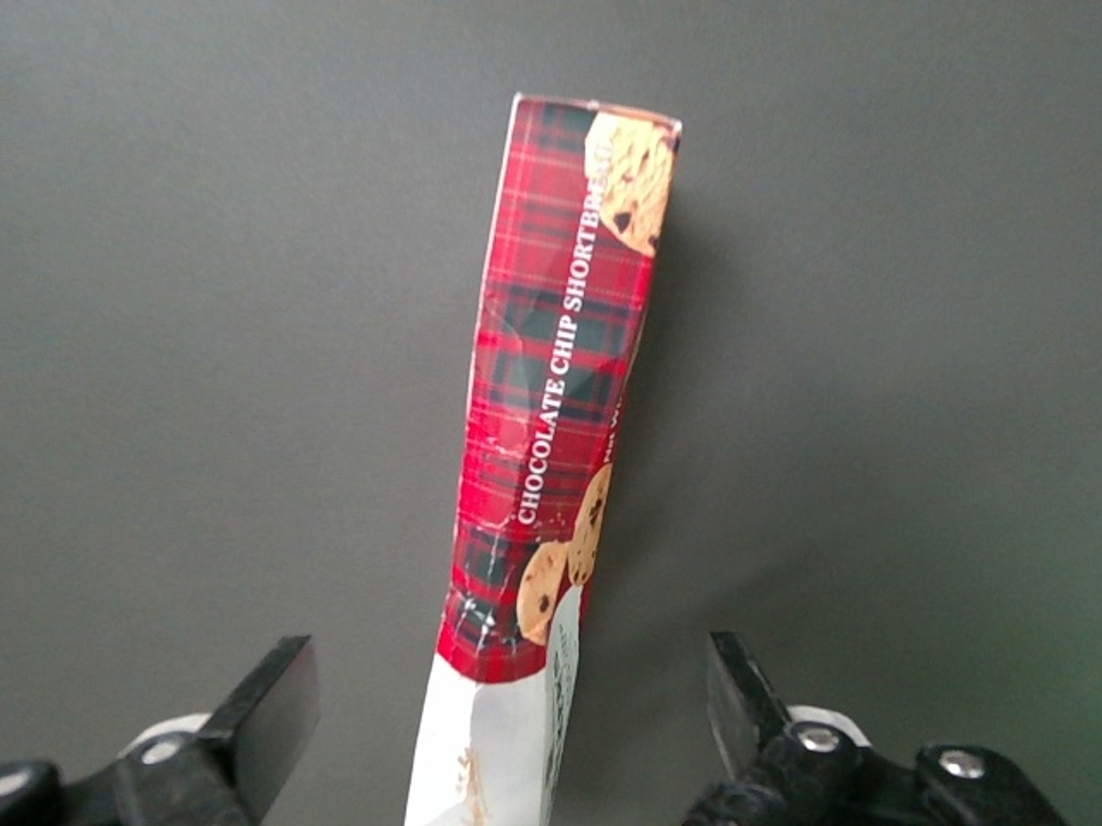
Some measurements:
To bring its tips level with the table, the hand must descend 9.7cm.
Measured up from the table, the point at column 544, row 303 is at 8.8cm.
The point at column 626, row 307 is 8.7cm above the table.
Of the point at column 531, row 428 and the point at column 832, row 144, the point at column 832, row 144 is lower.
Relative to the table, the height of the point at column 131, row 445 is 0.0cm.
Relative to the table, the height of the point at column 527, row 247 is 8.7cm.
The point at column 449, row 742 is 8.9cm above the table.
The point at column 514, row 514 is 8.6cm above the table.
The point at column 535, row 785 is 8.4cm above the table.
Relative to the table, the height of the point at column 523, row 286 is 8.7cm.
